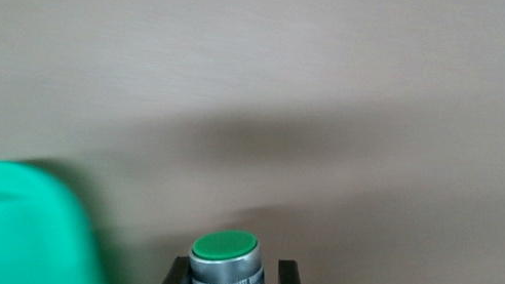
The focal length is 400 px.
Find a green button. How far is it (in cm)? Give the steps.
Location: (221, 245)
Endpoints: (193, 250), (257, 240)
Size in pixels = √((257 − 193)² + (250 − 240)²) = 65 px
Physical size ≈ 2.4 cm
Depth = focal length × physical size / size in pixels = 400 × 2.4 / 65 = 14.8 cm
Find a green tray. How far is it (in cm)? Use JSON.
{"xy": [13, 260], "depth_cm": 21.3}
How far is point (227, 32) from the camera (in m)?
0.21
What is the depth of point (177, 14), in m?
0.20
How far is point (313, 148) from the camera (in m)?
0.21
